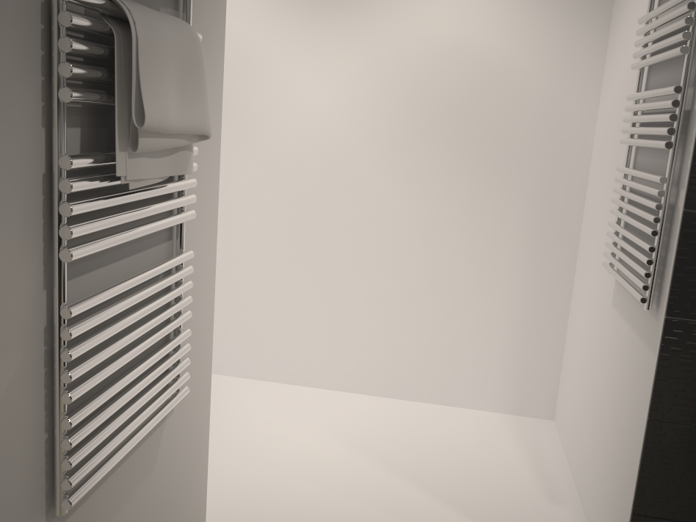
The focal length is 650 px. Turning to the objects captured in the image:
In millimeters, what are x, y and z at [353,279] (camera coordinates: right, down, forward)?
(26, 85, 3020)

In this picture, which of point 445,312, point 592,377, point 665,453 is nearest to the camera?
point 665,453

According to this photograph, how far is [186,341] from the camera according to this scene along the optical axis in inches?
62.2

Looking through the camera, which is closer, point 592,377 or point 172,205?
point 172,205

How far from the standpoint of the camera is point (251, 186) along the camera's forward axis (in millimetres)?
3011

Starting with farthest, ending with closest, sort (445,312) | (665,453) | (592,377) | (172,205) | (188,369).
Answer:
1. (445,312)
2. (592,377)
3. (665,453)
4. (188,369)
5. (172,205)

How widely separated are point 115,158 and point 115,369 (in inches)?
14.5

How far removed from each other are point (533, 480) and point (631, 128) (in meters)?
1.35

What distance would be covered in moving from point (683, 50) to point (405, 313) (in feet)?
5.64

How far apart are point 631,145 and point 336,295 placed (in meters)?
1.48

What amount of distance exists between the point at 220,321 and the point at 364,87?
51.4 inches

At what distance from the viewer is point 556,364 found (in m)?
2.95

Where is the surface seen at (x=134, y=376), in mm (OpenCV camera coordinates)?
(-398, 215, 1231)

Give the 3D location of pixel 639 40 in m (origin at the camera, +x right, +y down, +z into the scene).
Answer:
(0.90, -0.68, 1.97)

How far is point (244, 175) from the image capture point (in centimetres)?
301

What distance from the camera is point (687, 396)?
1695 millimetres

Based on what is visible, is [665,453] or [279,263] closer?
[665,453]

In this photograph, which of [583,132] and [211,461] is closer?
[211,461]

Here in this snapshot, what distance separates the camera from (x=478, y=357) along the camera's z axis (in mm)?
2997

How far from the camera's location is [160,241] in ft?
4.50

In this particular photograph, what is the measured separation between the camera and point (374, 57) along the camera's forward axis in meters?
2.80

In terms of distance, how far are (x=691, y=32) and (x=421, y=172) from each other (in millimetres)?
1403

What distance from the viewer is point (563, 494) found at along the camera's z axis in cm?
240
